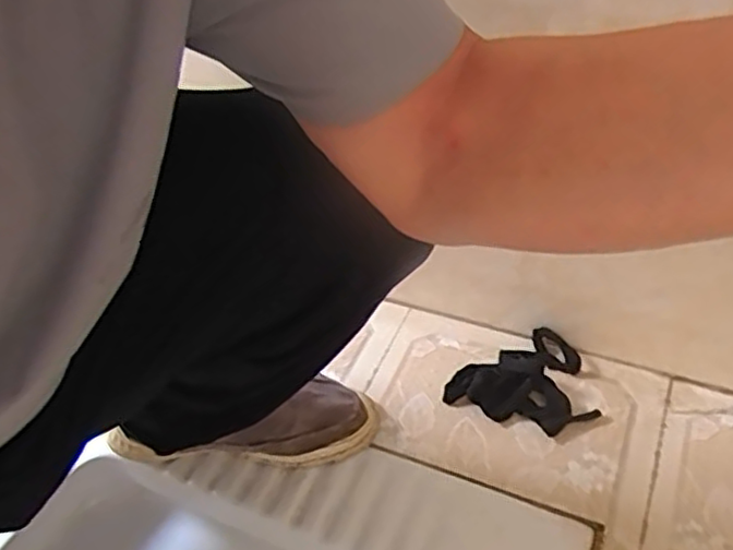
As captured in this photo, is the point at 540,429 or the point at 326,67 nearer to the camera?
the point at 326,67

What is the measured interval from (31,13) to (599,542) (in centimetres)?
59.5

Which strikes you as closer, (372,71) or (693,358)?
(372,71)

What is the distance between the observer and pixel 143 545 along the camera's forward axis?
737 millimetres

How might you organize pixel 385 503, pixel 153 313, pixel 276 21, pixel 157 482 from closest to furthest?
pixel 276 21 → pixel 153 313 → pixel 385 503 → pixel 157 482

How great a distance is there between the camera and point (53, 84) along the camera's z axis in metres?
0.261

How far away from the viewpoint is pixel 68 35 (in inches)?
10.20

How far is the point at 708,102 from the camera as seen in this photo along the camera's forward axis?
0.209 meters

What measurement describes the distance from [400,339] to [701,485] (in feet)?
1.122

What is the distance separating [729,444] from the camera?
67.9 cm

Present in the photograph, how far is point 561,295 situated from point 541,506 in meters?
0.219

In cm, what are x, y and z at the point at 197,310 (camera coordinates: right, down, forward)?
(-10.4, 2.2, 42.7)

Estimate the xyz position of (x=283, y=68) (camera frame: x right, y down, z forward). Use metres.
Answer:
(-0.035, -0.087, 0.290)

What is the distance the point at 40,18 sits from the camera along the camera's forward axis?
0.249 meters

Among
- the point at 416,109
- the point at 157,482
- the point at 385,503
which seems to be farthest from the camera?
the point at 157,482

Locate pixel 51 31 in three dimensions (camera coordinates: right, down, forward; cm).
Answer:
(-11.6, -9.0, 25.4)

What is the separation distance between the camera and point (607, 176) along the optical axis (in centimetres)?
23.8

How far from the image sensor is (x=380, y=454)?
0.707 metres

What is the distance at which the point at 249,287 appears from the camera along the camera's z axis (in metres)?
0.426

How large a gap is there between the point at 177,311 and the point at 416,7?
0.794 feet

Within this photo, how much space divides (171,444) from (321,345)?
259mm

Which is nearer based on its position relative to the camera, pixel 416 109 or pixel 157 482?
pixel 416 109

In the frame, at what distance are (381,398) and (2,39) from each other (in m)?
0.573
